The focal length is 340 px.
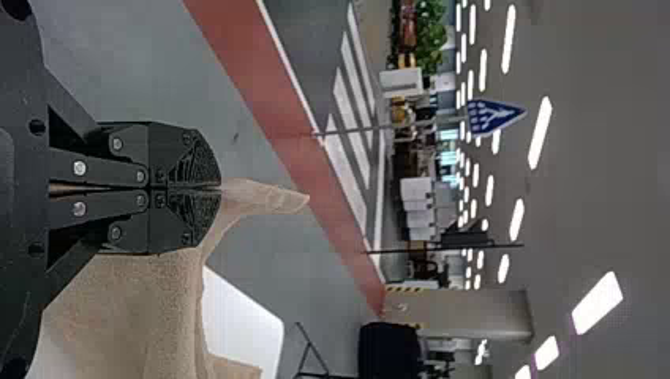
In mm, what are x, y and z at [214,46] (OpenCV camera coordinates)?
(-739, -866, 2080)

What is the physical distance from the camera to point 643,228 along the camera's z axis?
277.1 centimetres

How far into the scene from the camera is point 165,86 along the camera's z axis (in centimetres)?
167.6

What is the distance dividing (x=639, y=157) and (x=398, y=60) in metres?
7.773

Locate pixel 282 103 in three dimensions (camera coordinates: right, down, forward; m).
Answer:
(-0.461, -0.736, 2.971)

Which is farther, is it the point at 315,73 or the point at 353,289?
the point at 353,289

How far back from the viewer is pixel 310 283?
3.324m

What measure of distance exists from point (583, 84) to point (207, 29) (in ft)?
12.054

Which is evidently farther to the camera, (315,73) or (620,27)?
(315,73)

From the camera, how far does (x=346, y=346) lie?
429.9 centimetres

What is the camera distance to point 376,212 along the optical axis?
6758 mm

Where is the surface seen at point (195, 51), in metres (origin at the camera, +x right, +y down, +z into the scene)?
(-0.788, -0.771, 1.914)

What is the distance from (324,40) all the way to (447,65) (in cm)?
730.7

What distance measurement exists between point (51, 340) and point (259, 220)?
2130 millimetres

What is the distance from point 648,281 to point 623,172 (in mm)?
925

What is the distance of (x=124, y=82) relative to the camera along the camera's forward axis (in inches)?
57.35

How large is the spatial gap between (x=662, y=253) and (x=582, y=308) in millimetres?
1731

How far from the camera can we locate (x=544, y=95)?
4.615m

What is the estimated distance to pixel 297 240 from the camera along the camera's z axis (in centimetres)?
311.8

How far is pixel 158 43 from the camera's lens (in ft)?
5.433

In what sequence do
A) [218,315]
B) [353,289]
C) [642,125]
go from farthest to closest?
[353,289]
[642,125]
[218,315]

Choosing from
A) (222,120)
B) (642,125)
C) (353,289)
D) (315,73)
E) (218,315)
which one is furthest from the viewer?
(353,289)

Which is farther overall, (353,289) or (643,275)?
(353,289)
